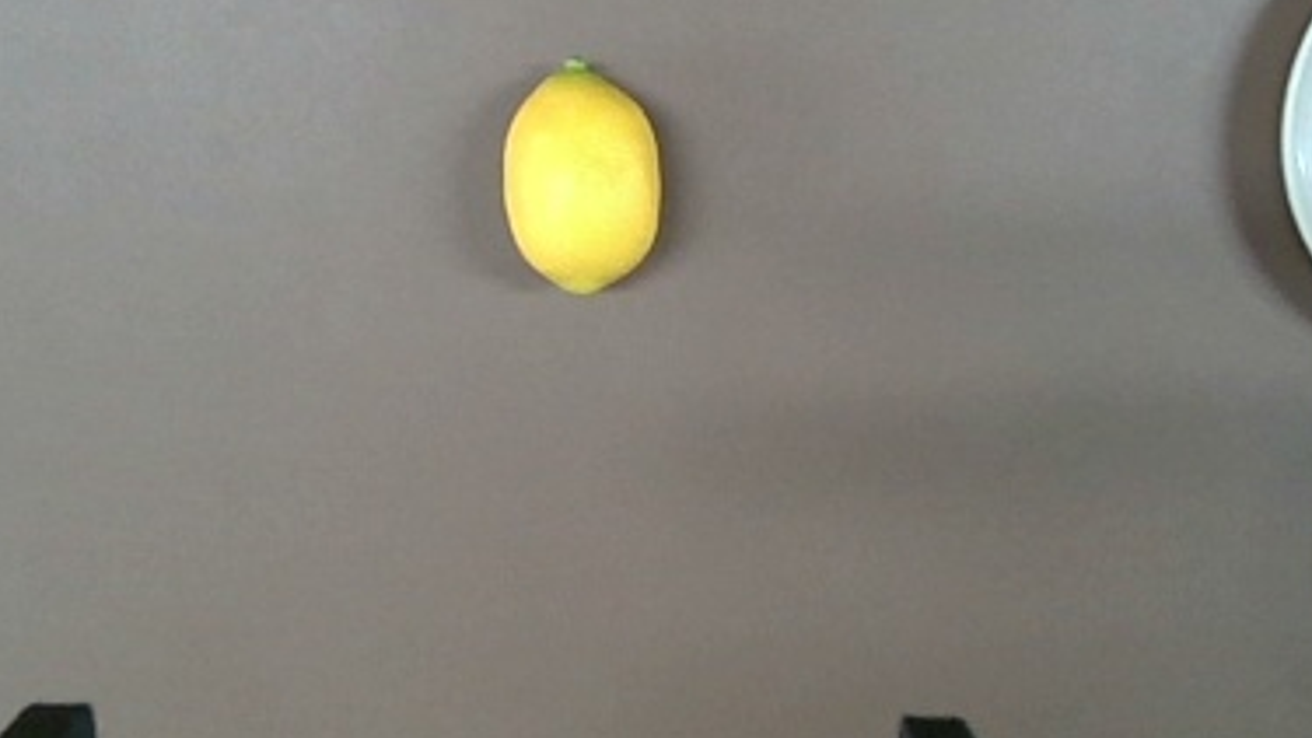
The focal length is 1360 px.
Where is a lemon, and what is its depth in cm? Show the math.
Position in the image: (579, 148)
Opposite edges: (582, 61), (582, 292)
Apparent size = 292 − 61 = 231 px
Real size ≈ 9.2 cm
Depth = focal length × real size ÷ apparent size = 1360 × 9.2 ÷ 231 = 54.2 cm
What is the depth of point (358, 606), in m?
0.598
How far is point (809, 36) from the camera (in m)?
0.573
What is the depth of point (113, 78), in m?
0.572
